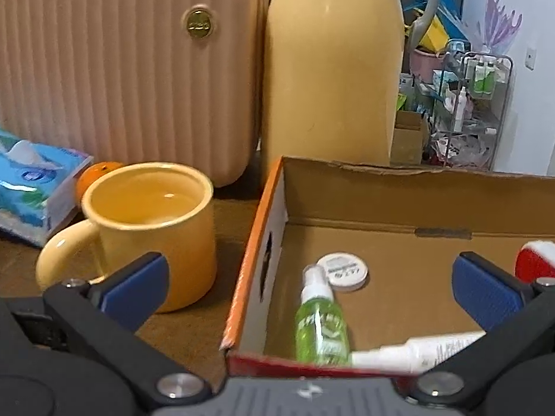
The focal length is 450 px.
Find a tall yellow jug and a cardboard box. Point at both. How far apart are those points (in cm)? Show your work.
Tall yellow jug: at (335, 16), depth ~ 38.0 cm
Cardboard box: at (407, 221), depth ~ 41.0 cm
Gap in the image plane ~ 19.7 cm
Depth gap = 41.0 - 38.0 = 3.0 cm
Straight-line distance = sqrt(gap in the image plane**2 + depth gap**2) = sqrt(19.7**2 + 3.0**2) = 19.9 cm
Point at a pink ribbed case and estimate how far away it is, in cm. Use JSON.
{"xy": [100, 65], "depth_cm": 39.1}
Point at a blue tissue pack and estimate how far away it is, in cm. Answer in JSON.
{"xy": [11, 183], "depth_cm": 31.8}
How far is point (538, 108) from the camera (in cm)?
160.9
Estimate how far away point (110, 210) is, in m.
0.313
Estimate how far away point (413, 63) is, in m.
2.758
